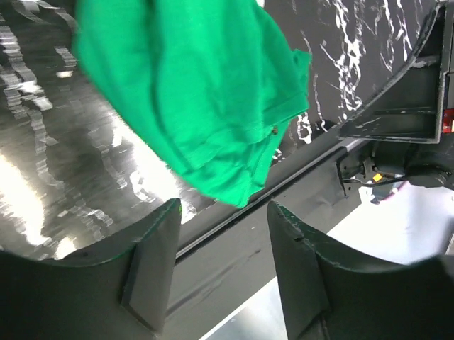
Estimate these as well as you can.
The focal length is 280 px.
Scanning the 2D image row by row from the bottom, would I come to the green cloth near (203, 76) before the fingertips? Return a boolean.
False
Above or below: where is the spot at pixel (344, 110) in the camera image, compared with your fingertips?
Above
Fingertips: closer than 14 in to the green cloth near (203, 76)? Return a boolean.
True
